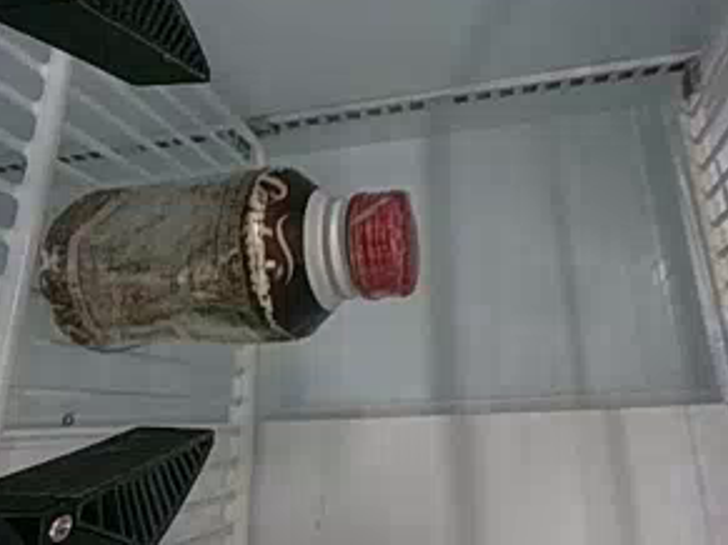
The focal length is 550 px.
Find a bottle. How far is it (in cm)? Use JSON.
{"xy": [218, 263], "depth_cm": 17.2}
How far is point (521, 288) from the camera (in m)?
0.325
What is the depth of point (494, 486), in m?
0.289
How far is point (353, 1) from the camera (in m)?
0.262
